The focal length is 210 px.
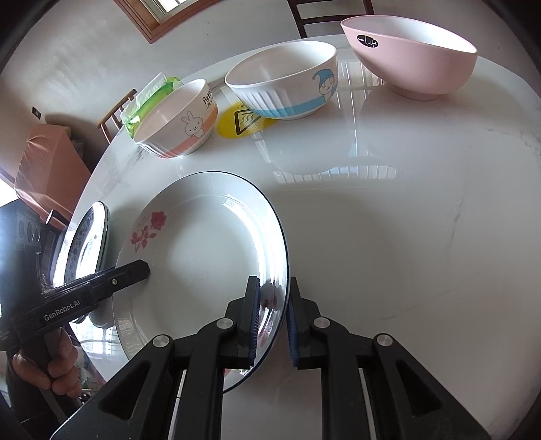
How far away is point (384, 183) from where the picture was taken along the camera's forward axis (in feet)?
0.43

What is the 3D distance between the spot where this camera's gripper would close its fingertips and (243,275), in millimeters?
23

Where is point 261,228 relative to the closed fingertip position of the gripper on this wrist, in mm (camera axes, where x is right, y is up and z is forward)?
(-7, 37, 12)

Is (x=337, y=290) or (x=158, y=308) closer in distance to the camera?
(x=337, y=290)

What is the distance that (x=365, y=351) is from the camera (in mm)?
64

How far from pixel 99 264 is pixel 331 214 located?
0.849ft

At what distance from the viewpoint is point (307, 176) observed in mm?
159

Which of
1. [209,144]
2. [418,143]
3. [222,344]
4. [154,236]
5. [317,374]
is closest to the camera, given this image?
[222,344]

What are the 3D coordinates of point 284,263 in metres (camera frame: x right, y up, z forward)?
(0.008, -0.018, 0.110)

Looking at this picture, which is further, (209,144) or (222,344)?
(209,144)

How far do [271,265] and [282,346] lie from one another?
5.2 centimetres

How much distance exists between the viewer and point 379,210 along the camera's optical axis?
0.13 metres

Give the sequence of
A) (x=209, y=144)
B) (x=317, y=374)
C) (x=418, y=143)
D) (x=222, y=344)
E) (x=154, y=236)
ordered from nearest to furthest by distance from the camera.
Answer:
(x=222, y=344)
(x=317, y=374)
(x=418, y=143)
(x=154, y=236)
(x=209, y=144)

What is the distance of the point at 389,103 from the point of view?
16.1 centimetres

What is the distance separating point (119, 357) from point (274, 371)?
0.608 feet

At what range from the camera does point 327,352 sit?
63mm

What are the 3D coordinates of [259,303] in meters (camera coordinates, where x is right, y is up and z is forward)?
(-0.005, -0.037, 0.100)

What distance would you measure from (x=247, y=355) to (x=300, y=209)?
4.24 inches

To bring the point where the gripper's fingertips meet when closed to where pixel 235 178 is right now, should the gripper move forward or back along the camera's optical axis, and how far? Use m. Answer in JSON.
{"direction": "forward", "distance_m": 0.021}

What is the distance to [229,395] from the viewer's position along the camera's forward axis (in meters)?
0.11

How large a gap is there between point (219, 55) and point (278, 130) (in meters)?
1.04

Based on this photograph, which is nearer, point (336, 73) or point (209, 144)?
point (336, 73)

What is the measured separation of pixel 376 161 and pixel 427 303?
11.0cm

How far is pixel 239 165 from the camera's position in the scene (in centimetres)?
19.3

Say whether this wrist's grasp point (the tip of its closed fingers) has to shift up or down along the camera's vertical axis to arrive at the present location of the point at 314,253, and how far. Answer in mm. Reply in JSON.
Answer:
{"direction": "up", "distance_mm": 22}

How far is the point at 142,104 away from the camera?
29.1cm

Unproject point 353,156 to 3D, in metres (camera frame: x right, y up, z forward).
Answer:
(0.068, 0.059, 0.150)
